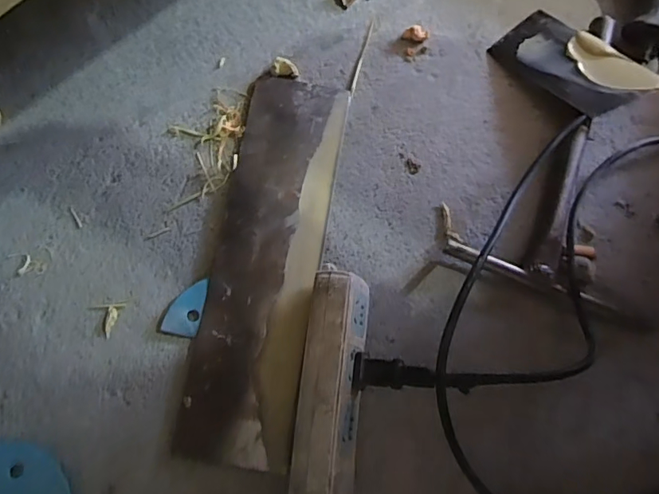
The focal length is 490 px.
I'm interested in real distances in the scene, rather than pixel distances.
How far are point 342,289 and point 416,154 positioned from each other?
0.17m

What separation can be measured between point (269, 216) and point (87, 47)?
242 mm

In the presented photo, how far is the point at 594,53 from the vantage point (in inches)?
18.08

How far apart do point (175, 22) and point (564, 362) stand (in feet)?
1.50

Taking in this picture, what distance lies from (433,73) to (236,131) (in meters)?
0.20

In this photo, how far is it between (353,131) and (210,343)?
228 millimetres

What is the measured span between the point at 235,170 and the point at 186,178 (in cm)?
4.5

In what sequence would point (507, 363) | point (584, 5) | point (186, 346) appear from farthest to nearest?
point (584, 5) > point (186, 346) > point (507, 363)

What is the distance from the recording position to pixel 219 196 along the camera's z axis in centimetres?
43.3

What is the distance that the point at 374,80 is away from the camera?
0.47 meters

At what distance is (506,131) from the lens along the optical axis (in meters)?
0.46

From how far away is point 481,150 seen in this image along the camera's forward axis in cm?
45.7

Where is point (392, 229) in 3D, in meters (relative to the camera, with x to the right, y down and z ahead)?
(0.055, -0.015, 0.435)

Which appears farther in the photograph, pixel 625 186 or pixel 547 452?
pixel 625 186

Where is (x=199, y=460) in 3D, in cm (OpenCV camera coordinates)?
(-10.0, 16.5, 38.1)

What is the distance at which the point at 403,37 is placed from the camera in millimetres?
485

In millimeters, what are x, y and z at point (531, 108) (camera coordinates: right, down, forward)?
(187, -128, 457)

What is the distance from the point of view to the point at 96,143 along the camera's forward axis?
1.458ft

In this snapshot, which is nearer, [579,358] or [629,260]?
[579,358]

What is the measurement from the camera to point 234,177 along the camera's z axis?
435 mm

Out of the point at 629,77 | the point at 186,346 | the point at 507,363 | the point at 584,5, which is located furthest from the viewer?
the point at 584,5

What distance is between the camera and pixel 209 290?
409mm

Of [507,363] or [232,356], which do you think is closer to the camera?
[507,363]
